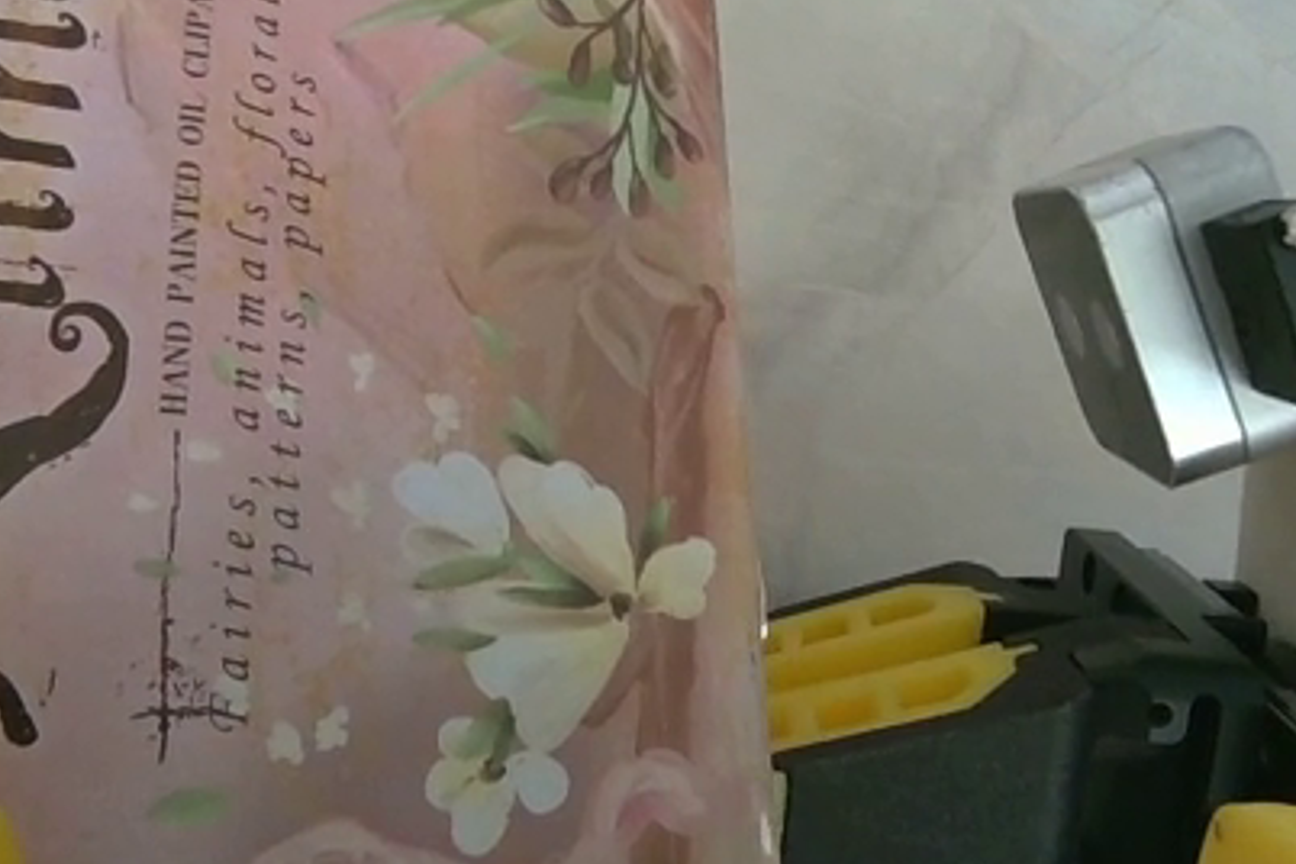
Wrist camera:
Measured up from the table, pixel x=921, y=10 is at 0.000 meters.
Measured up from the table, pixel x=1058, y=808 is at 0.080 meters.
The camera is 0.196 meters above the table.
